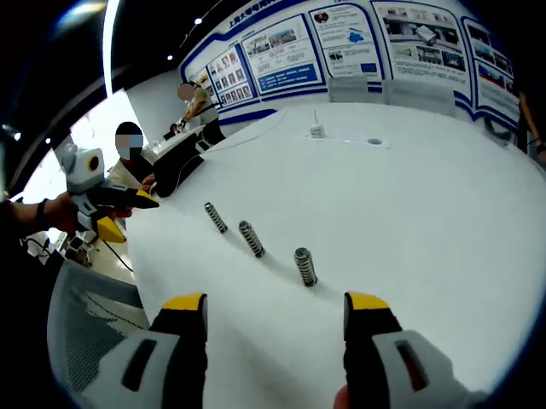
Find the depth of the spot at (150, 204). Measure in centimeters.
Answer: 25.1
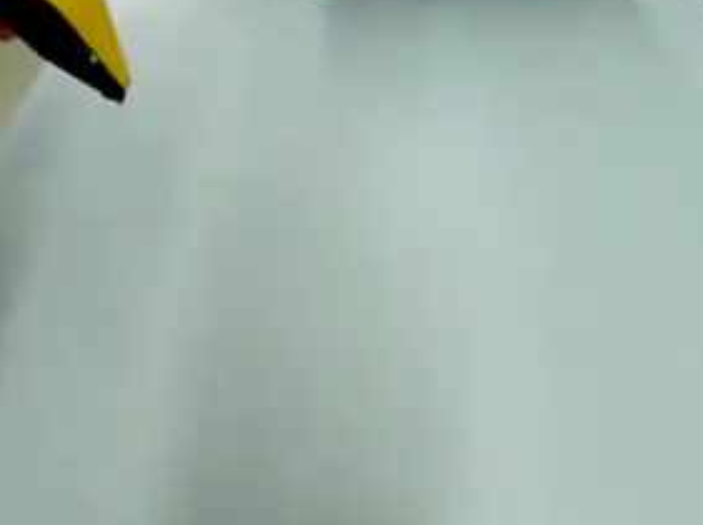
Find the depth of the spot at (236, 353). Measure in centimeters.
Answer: 17.6
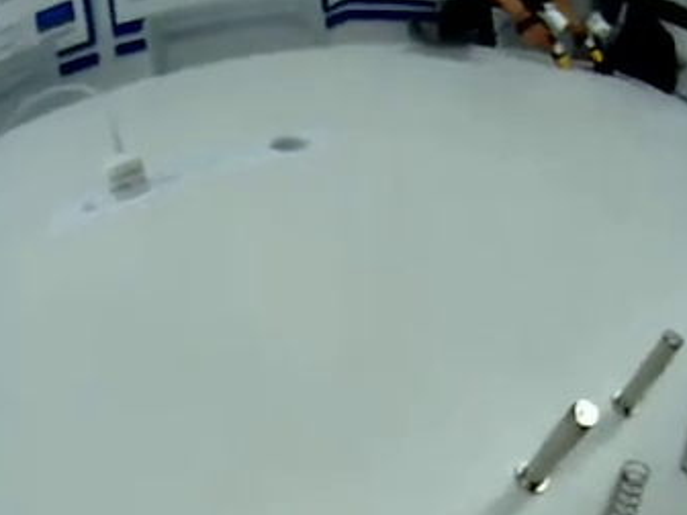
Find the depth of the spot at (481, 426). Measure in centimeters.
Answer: 19.0
